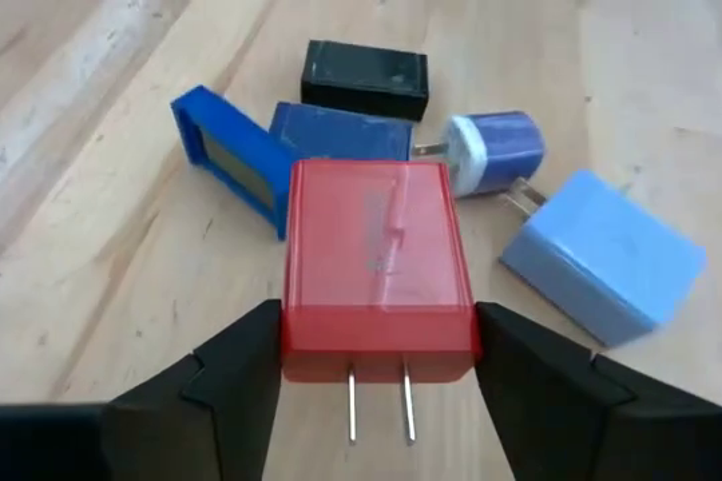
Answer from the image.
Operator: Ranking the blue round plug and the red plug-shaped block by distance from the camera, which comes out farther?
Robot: the blue round plug
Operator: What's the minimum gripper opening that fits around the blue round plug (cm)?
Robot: 4.0 cm
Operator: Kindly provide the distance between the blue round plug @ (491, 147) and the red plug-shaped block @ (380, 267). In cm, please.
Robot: 10.0 cm
